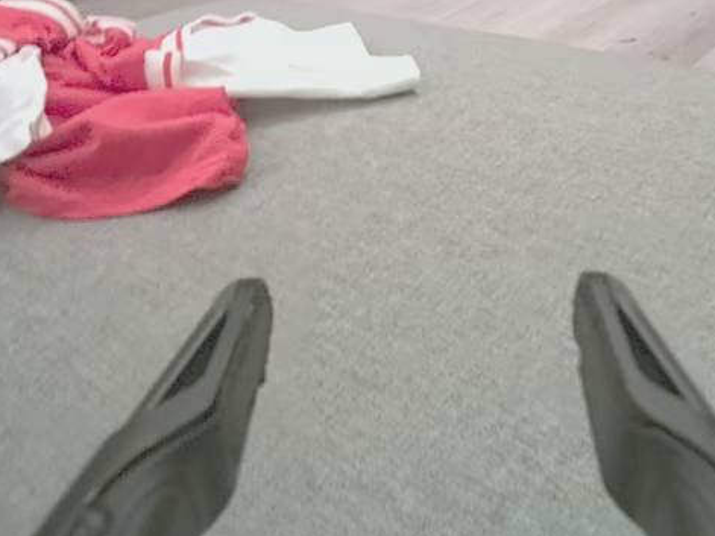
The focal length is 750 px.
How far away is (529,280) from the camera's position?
0.245 m

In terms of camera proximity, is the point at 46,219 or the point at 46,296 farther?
the point at 46,219

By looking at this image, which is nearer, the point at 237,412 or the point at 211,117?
the point at 237,412

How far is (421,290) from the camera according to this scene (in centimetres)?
25.0

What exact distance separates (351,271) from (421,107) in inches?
5.20

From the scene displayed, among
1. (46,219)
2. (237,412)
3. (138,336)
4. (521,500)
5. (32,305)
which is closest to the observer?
(237,412)

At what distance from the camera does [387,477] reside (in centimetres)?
19.7

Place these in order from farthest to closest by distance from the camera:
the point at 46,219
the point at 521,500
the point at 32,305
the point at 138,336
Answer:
the point at 46,219 > the point at 32,305 > the point at 138,336 > the point at 521,500

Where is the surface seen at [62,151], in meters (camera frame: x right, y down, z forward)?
(-0.126, -0.050, 0.328)

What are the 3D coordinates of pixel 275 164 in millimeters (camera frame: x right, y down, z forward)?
(-36, -46, 332)

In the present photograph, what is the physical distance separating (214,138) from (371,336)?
0.431 feet

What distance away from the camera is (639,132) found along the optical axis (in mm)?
318

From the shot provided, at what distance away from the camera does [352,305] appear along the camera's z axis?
249mm

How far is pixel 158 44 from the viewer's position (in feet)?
1.194

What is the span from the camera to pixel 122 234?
0.306 metres

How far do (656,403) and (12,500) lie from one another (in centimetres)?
19.5

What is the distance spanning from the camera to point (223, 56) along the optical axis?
14.64 inches

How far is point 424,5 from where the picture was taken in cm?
169.2

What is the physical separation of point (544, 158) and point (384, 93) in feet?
0.334

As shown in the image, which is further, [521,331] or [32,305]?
[32,305]

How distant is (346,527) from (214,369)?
111 millimetres

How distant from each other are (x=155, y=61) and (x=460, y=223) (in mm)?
173

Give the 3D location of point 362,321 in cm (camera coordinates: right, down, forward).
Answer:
(0.2, 1.7, 24.3)
